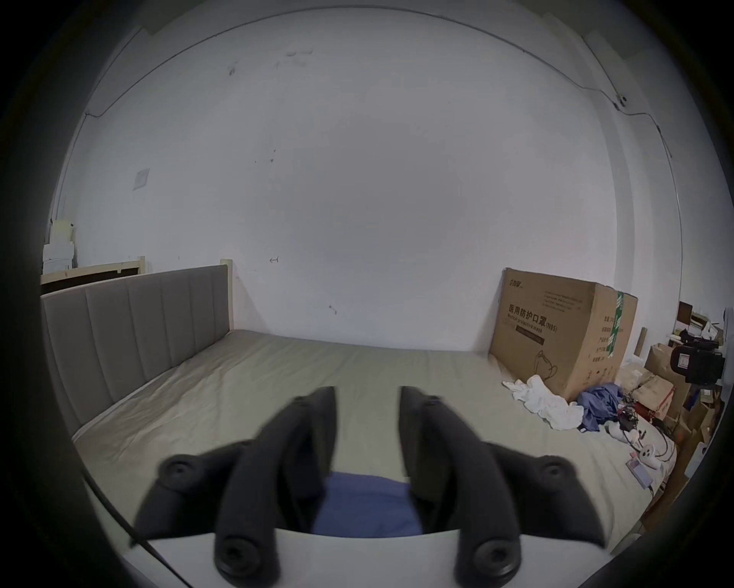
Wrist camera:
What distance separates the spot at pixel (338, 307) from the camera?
About 1.10 meters from the camera.
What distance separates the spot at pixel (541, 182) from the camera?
About 0.97 meters from the camera.
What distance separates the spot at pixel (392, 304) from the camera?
About 1.10 meters from the camera.
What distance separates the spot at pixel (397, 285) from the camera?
About 1.08 meters from the camera.
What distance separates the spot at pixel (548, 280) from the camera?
About 0.73 meters from the camera.
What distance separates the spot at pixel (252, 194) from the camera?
About 0.99 meters from the camera.
